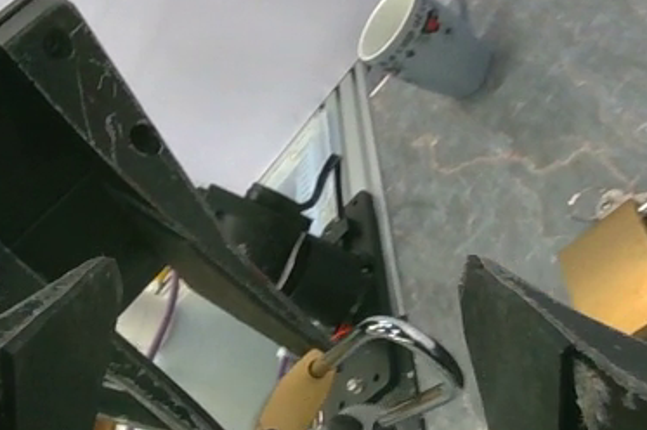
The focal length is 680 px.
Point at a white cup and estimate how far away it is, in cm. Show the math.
Position in the image: (417, 39)
Edges: (380, 3), (490, 55)
Apparent size = √((490 - 380)² + (55 - 3)²) = 122 px
Real size ≈ 9.5 cm
Depth = focal length · real size / apparent size = 680 · 9.5 / 122 = 53.0 cm
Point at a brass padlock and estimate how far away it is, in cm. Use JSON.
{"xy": [621, 281], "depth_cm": 32.3}
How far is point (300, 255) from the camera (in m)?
0.499
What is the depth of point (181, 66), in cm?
77.2
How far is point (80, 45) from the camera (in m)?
0.175
